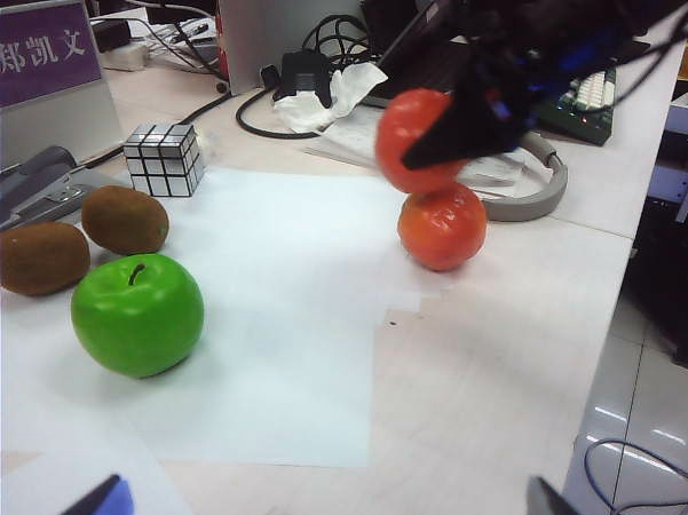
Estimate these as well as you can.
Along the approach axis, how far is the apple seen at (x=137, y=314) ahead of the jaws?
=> 20.4 centimetres.
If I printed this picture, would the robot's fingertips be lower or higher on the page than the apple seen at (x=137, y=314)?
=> Lower.
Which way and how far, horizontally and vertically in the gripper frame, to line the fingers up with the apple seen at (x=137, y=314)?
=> Left: 14.0 centimetres / down: 9.8 centimetres.
